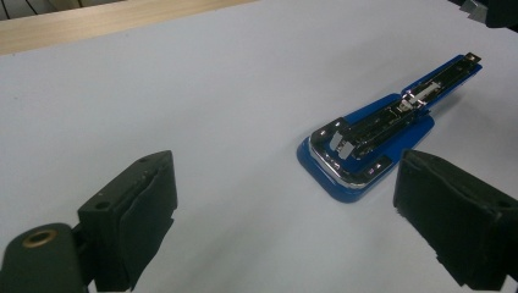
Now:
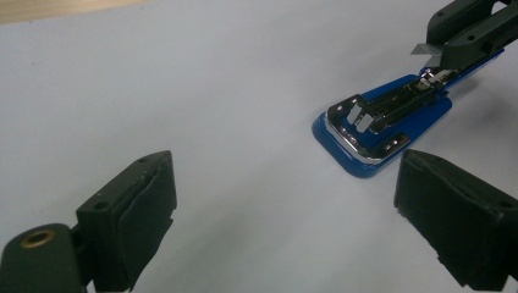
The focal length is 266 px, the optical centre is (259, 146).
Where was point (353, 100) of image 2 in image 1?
[336, 124]
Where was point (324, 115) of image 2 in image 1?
[308, 140]
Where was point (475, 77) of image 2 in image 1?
[456, 93]
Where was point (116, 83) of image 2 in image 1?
[101, 115]
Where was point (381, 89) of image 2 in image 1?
[364, 110]
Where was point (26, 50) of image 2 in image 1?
[9, 84]
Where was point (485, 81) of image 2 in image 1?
[466, 95]
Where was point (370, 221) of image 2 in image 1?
[355, 247]
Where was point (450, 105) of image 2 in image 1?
[432, 123]
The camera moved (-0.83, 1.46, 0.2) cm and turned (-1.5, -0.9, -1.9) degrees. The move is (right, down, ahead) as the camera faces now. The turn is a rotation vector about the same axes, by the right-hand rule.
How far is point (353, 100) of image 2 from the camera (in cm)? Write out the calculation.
In image 1: (336, 124)
Lens distortion: small
Corrected for the turn = (336, 124) rotated by (1.5, 0.9, 1.9) degrees = (342, 120)
Shift in y = 120 - 100 = 20 px
Pixels from centre = 120 - 146 = -26 px
Depth = (focal length · move down - pixels from centre · move ahead) / shift = (266 · 1.46 - (-26) · 0.2) / 20 = (388.36 - (-5.2)) / 20 = 393.56 / 20 = 19.7 cm
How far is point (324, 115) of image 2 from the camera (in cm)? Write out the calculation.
In image 1: (308, 140)
Lens distortion: small
Corrected for the turn = (308, 140) rotated by (1.5, 0.9, 1.9) degrees = (313, 135)
Shift in y = 135 - 115 = 20 px
Pixels from centre = 135 - 146 = -11 px
Depth = (focal length · move down - pixels from centre · move ahead) / shift = (266 · 1.46 - (-11) · 0.2) / 20 = (388.36 - (-2.2)) / 20 = 390.56 / 20 = 19.5 cm
